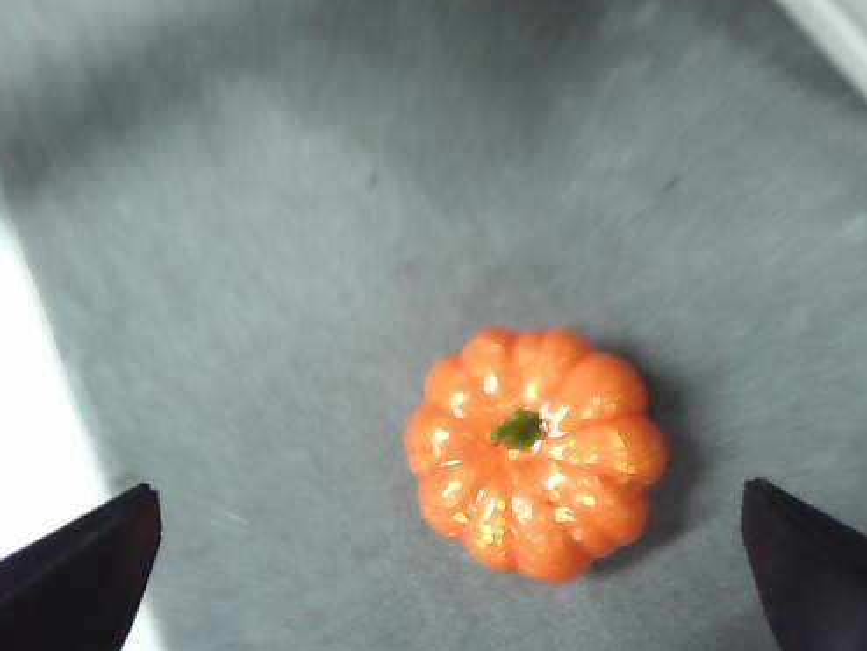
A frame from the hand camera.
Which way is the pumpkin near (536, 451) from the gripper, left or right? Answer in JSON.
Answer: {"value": "right"}
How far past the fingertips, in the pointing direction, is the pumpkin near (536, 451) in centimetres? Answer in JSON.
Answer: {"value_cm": 10.8}
